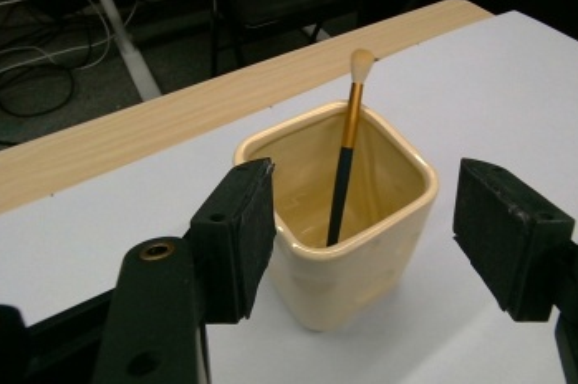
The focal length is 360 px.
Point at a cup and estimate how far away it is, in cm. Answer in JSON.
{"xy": [356, 242], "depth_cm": 14.7}
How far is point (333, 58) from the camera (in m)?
0.451
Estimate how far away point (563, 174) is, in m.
0.321
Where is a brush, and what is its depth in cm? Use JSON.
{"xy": [346, 156], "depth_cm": 19.9}
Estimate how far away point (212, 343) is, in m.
0.222
